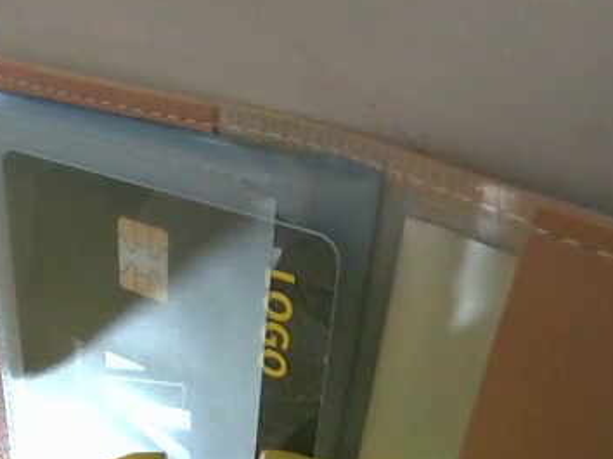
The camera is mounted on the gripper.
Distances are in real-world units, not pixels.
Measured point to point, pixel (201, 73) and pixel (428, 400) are 5.1 cm apart.
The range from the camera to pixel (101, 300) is 10.0 cm.
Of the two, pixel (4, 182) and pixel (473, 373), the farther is pixel (4, 182).
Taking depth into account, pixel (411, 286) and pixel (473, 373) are 1.2 cm apart.
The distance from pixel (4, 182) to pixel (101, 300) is 2.5 cm.
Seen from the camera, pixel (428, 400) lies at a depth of 8.3 cm.
